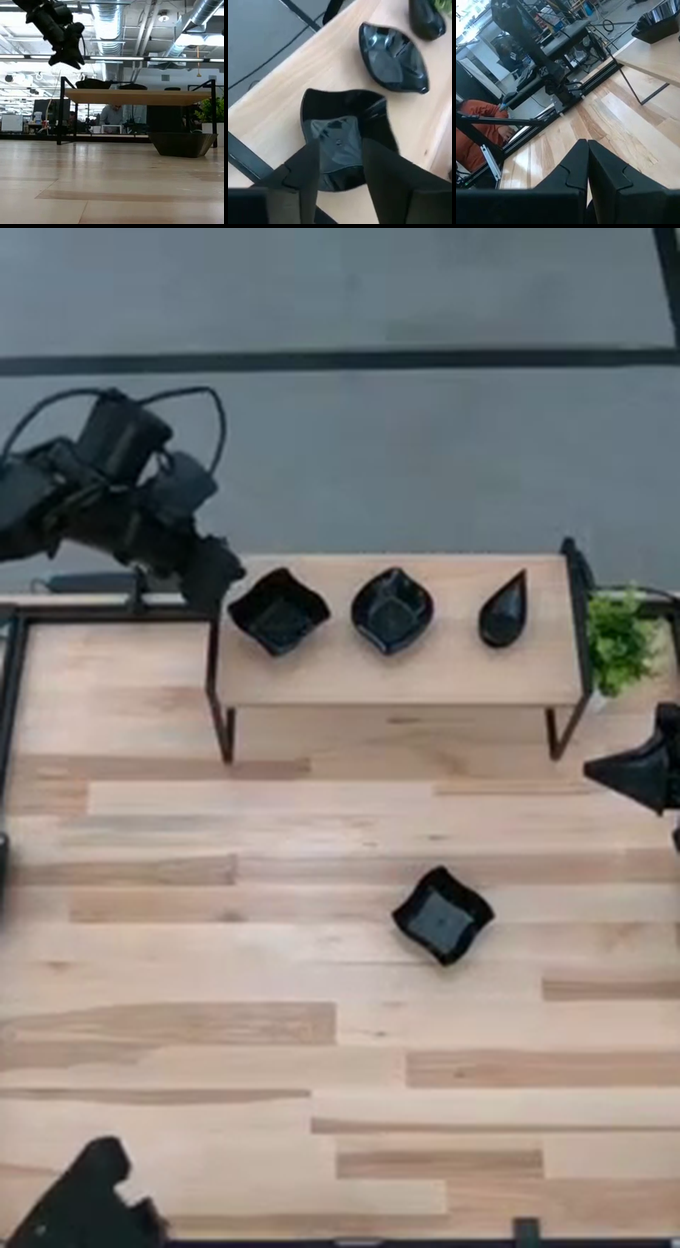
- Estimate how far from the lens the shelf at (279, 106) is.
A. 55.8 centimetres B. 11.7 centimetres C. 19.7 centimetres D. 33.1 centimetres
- C
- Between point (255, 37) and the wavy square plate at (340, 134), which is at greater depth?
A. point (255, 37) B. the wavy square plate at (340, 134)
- A
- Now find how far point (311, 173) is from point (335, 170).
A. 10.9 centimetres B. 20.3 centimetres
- A
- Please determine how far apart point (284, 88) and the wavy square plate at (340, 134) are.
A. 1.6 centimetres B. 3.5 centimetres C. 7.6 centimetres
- C
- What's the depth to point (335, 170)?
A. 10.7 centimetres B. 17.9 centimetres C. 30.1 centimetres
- B
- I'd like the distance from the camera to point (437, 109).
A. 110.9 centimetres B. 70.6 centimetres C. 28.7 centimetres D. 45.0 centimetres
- C
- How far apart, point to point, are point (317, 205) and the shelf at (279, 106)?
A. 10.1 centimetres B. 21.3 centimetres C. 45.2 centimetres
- A
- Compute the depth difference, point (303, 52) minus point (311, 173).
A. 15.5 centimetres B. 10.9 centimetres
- A
